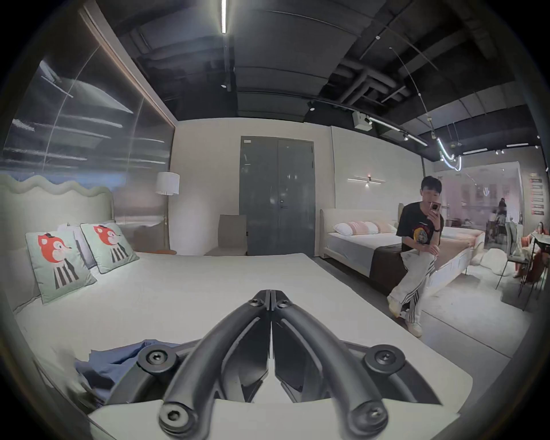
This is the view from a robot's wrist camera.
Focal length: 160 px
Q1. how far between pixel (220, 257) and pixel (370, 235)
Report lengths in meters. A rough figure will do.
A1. 2.37 meters

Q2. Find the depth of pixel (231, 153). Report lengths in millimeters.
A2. 2780 millimeters

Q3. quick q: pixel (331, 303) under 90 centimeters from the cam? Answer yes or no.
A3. yes

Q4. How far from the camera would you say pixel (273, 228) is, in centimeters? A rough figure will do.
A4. 299 centimeters

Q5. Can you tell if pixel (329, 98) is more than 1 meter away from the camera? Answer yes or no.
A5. yes

